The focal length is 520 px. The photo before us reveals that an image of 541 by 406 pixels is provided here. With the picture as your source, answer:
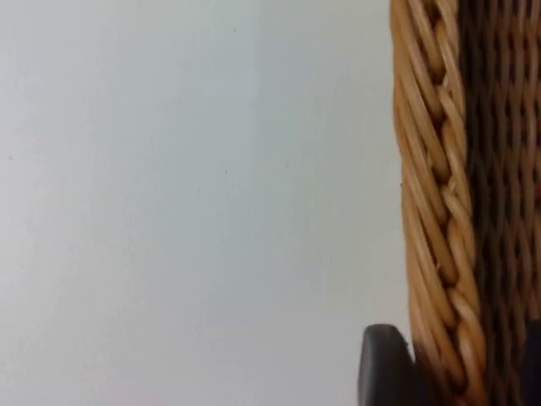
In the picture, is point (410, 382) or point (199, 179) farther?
point (199, 179)

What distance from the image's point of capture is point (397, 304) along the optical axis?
189 mm

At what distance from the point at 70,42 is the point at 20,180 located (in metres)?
0.055

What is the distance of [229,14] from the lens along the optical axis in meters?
0.205

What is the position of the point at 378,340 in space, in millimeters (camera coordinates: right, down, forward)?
(21, 26, 106)

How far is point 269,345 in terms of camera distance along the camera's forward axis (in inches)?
7.20

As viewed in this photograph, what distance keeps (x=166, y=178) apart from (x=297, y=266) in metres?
0.058

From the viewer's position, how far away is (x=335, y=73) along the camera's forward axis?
20.5 centimetres

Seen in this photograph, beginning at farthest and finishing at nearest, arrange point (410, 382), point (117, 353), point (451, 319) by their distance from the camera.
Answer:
point (117, 353) > point (451, 319) > point (410, 382)

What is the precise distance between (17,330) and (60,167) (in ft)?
0.189

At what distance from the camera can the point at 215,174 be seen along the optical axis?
193 millimetres

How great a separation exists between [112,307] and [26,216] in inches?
1.74

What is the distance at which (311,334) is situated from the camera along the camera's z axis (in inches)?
7.28

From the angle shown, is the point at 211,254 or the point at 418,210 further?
the point at 211,254

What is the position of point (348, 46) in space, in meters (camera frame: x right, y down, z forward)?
(0.030, -0.066, 0.208)

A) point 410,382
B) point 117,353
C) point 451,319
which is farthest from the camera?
point 117,353

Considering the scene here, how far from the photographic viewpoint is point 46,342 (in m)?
0.177

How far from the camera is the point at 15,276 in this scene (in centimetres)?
18.0

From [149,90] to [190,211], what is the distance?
4.9cm

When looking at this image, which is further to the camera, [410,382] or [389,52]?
[389,52]

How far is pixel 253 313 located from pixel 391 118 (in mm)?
92

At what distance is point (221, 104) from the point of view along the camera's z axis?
198 millimetres

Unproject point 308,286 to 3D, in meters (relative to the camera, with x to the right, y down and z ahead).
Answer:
(0.013, 0.027, 0.188)
